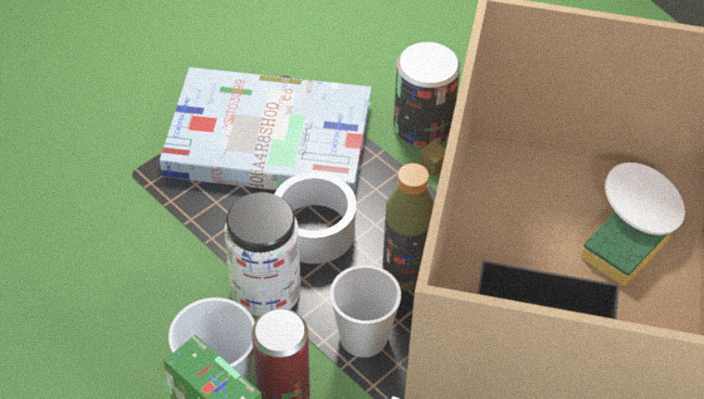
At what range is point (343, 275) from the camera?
47.09 inches

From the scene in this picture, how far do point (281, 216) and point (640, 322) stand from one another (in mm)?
405

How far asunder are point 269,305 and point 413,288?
6.39 inches

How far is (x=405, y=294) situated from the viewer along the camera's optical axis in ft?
4.19

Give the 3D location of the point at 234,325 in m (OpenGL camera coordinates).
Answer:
(-0.118, -0.127, -1.178)

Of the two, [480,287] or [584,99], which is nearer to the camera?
[480,287]

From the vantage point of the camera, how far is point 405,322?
1.25 meters

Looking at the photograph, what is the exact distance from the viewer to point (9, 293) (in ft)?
4.18

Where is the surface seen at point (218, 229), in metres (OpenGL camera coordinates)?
(-0.152, -0.034, -1.332)

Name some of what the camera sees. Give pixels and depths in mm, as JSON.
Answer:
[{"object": "coaster", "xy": [644, 199], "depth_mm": 1312}, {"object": "bottle", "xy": [407, 225], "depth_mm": 1193}]

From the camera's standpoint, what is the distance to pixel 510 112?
4.517 ft

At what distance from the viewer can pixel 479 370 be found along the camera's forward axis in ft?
3.57

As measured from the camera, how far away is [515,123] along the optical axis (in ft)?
4.56

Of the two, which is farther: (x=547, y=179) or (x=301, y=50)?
(x=301, y=50)

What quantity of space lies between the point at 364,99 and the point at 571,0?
0.36 meters

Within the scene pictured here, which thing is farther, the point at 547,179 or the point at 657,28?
the point at 547,179

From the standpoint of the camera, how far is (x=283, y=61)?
1.51 metres

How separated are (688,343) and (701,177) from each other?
1.465 feet
